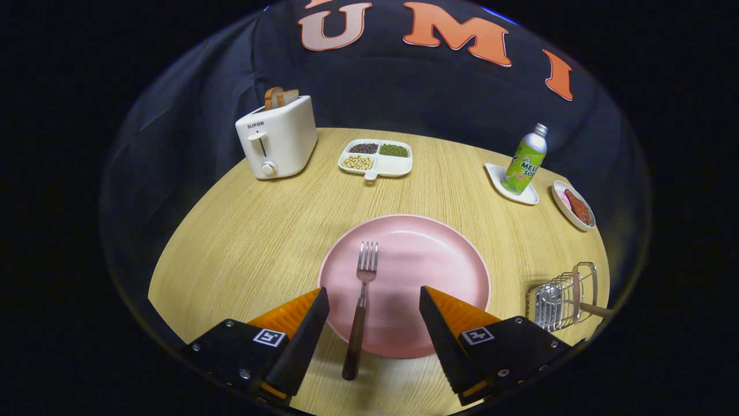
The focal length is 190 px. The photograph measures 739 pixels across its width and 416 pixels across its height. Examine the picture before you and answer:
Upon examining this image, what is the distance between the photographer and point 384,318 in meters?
0.179

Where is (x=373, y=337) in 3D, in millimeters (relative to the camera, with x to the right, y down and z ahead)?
(0, 147, 160)

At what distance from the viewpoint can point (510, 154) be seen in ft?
1.728

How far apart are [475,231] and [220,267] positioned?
0.404m

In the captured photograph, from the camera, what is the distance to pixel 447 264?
0.225 m

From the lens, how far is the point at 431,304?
4.54 inches

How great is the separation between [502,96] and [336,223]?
65.0 cm

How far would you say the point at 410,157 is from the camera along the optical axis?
0.393 metres

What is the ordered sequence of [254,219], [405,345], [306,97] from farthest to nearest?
[306,97], [254,219], [405,345]

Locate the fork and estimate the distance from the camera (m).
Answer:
(361,307), 0.166 m

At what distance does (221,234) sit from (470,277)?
39.6 cm

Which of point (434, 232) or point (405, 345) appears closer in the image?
point (405, 345)

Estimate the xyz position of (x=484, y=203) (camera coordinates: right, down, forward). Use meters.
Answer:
(0.211, -0.028, 0.318)

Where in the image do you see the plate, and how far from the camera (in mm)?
[439, 255], 235 mm

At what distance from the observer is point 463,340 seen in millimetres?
61

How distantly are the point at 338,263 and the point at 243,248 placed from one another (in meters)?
0.158

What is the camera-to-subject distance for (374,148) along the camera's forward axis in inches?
16.91

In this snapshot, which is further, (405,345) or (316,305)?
(405,345)

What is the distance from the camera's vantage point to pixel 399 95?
49.6cm
